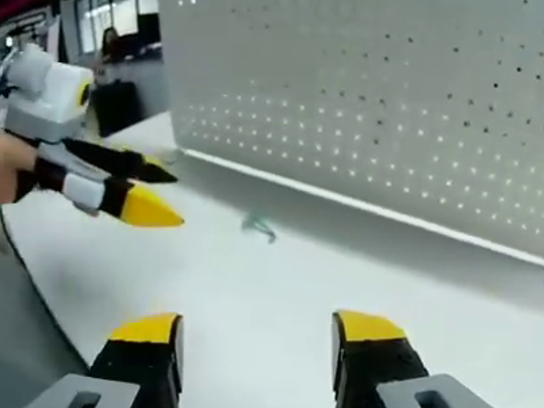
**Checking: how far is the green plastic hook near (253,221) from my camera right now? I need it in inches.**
14.5

